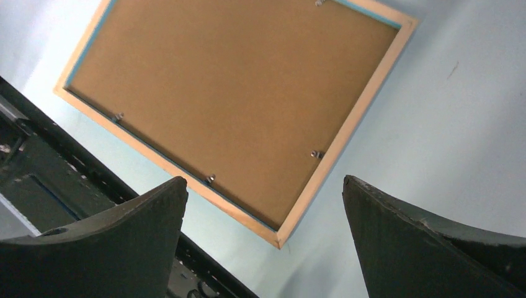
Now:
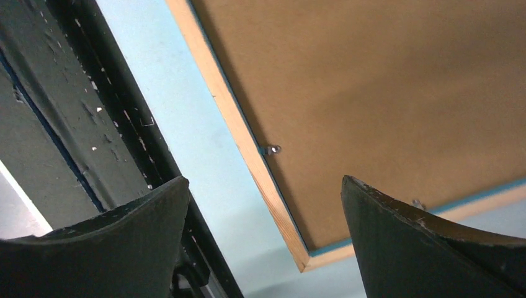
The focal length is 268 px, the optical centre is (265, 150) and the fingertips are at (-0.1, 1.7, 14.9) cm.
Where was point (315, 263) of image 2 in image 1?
[282, 235]
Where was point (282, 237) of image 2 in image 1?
[247, 228]
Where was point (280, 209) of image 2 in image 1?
[236, 210]
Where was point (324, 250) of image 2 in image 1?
[283, 223]
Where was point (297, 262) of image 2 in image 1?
[270, 241]
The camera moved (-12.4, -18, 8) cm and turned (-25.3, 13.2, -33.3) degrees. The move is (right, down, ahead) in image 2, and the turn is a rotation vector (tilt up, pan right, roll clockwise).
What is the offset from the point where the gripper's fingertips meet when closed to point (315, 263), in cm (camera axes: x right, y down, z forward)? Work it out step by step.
Match in image 1: (282, 235)
Lens distortion: small
With the camera's turn undone = (282, 235) rotated by (25.3, -13.2, 33.3) degrees = (207, 98)
Shift in y = 98 − 263 = -165 px
Pixels from centre = 98 − 150 = -52 px
Depth = (focal length × move down − pixels from centre × move ahead) / shift = (268 × (-18) − (-52) × 8) / (-165) = (-4824 − (-416)) / (-165) = -4408 / (-165) = 26.7 cm
Right of the camera = (x − centre x) × depth / focal length = (315 − 265) × 26.7 / 268 = 5.0 cm
Down from the camera = (y − centre y) × depth / focal length = (263 − 150) × 26.7 / 268 = 11.3 cm
Offset = (right, down, depth) − fingertips = (5.0, 11.3, 26.7) − (-0.1, 1.7, 14.9) = (5.1, 9.6, 11.8) cm
Between the fingers? no
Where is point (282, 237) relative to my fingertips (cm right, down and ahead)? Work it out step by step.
Match in image 1: (247, 228)
Lens distortion: small
With the camera's turn undone = (247, 228) rotated by (25.3, -13.2, 33.3) degrees = (179, 72)
Shift in y = 72 − 237 = -165 px
Pixels from centre = 72 − 150 = -78 px
Depth = (focal length × move down − pixels from centre × move ahead) / shift = (268 × (-18) − (-78) × 8) / (-165) = (-4824 − (-624)) / (-165) = -4200 / (-165) = 25.5 cm
Right of the camera = (x − centre x) × depth / focal length = (282 − 265) × 25.5 / 268 = 1.6 cm
Down from the camera = (y − centre y) × depth / focal length = (237 − 150) × 25.5 / 268 = 8.3 cm
Offset = (right, down, depth) − fingertips = (1.6, 8.3, 25.5) − (-0.1, 1.7, 14.9) = (1.7, 6.6, 10.6) cm
Between the fingers? no
